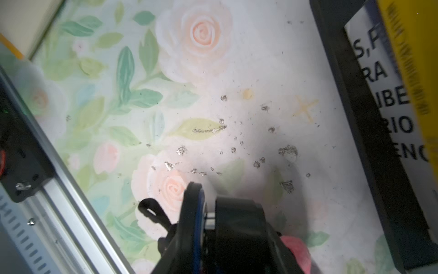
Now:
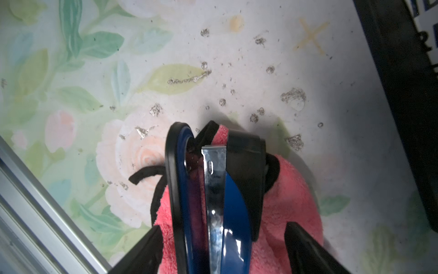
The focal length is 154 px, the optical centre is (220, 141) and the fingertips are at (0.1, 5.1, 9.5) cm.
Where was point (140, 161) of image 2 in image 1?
[165, 188]
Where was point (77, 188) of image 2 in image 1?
[113, 203]
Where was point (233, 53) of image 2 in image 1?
[244, 115]
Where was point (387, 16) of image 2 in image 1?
[359, 102]
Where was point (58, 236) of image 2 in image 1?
[94, 240]
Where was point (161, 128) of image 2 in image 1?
[184, 165]
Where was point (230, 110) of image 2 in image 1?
[239, 156]
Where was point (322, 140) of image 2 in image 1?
[309, 187]
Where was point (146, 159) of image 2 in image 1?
[170, 187]
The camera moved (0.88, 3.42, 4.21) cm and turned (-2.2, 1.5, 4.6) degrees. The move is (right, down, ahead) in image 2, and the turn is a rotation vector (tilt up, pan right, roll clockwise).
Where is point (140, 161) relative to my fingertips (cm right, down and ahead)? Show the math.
In image 1: (165, 188)
Lens distortion: small
Without the rotation = (165, 188) rotated by (2.2, -1.5, -4.6) degrees = (165, 186)
Parallax in x = 165 - 140 = 25 px
Pixels from centre = 165 - 220 = -55 px
Depth = (focal length * move right - pixels from centre * move ahead) / parallax = (154 * 0.88 - (-55) * 4.21) / 25 = (135.52 - (-231.55)) / 25 = 367.07 / 25 = 14.7 cm
Right of the camera ≈ -7.7 cm
Down from the camera ≈ 1.7 cm
Offset = (right, down, depth) - fingertips = (-7.7, 1.7, 14.7) - (0.1, 5.1, 9.5) = (-7.8, -3.4, 5.2) cm
Is that point where the fingertips would close? no
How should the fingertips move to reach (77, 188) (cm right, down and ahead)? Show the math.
In image 1: (113, 203)
Lens distortion: small
Without the rotation = (113, 203) rotated by (2.2, -1.5, -4.6) degrees = (114, 206)
Parallax in x = 114 - 77 = 37 px
Pixels from centre = 114 - 220 = -106 px
Depth = (focal length * move right - pixels from centre * move ahead) / parallax = (154 * 0.88 - (-106) * 4.21) / 37 = (135.52 - (-446.26)) / 37 = 581.78 / 37 = 15.7 cm
Right of the camera ≈ -14.7 cm
Down from the camera ≈ 4.4 cm
Offset = (right, down, depth) - fingertips = (-14.7, 4.4, 15.7) - (0.1, 5.1, 9.5) = (-14.8, -0.7, 6.2) cm
Is that point where the fingertips would close? no
